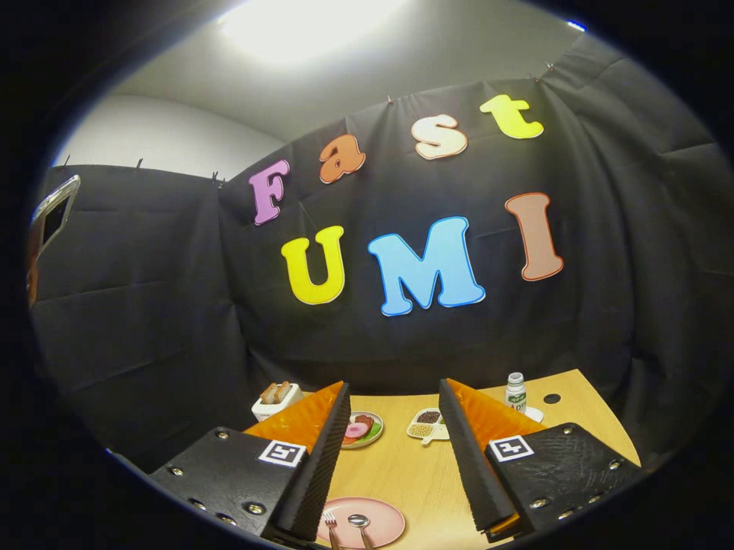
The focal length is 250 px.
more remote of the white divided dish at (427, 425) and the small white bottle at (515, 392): the white divided dish
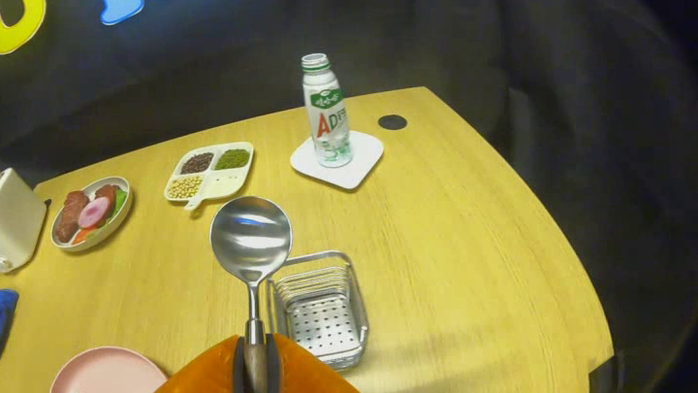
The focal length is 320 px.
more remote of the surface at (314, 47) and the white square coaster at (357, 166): the surface at (314, 47)
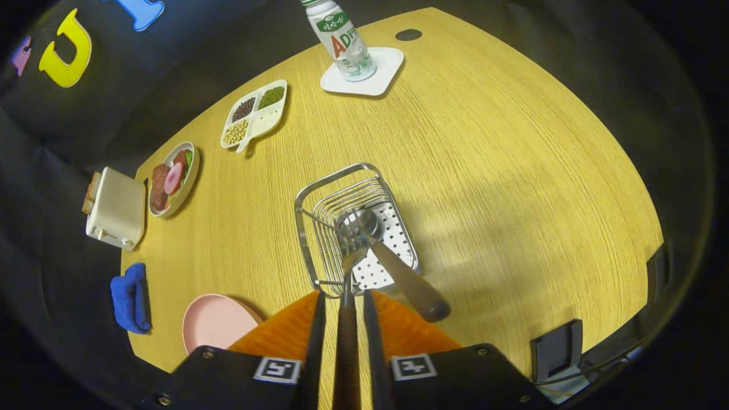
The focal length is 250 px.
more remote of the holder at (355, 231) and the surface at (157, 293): the surface at (157, 293)
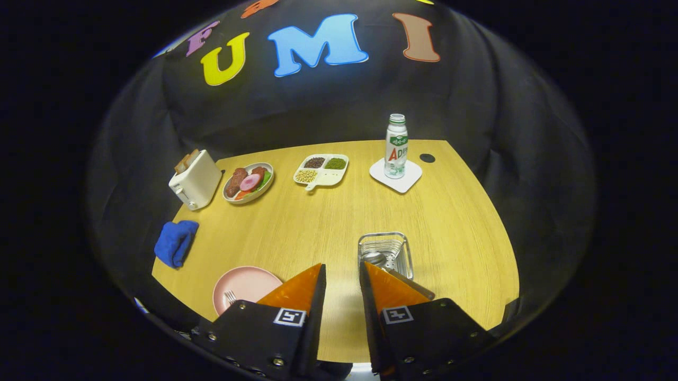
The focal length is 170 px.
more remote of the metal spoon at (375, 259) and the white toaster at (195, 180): the white toaster
